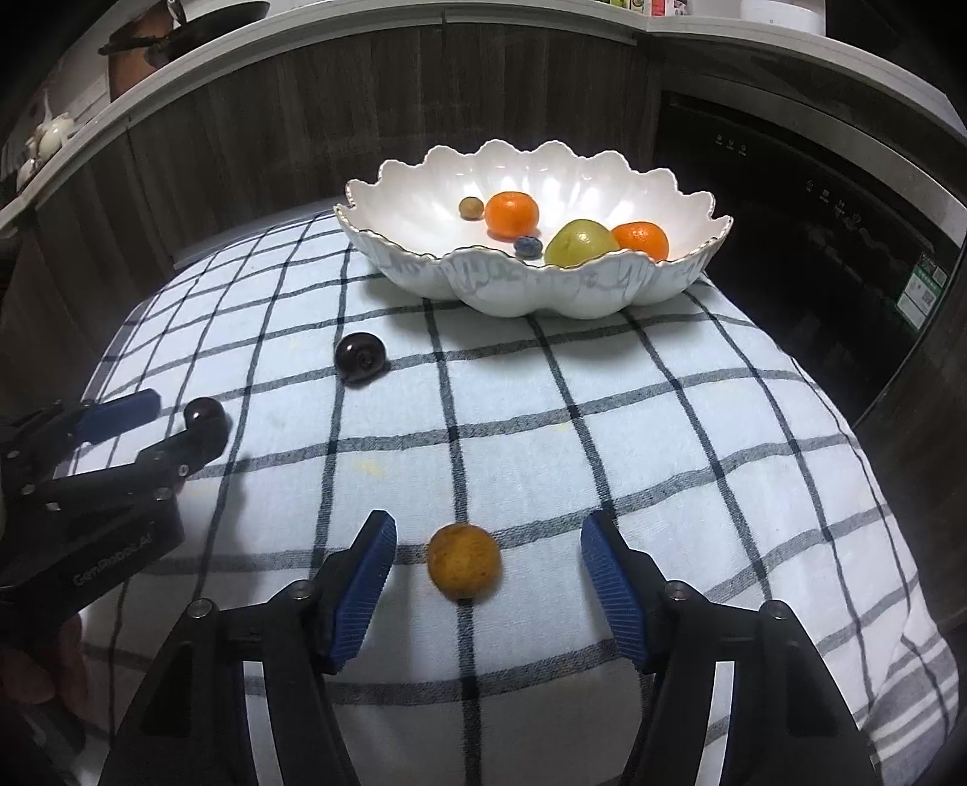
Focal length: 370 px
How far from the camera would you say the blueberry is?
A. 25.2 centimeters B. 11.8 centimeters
A
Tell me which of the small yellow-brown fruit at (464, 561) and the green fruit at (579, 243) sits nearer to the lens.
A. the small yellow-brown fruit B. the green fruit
A
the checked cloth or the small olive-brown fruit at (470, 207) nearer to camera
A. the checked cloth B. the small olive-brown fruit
A
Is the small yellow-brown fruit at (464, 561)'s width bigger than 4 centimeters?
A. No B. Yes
A
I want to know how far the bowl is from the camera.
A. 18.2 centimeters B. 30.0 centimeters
B
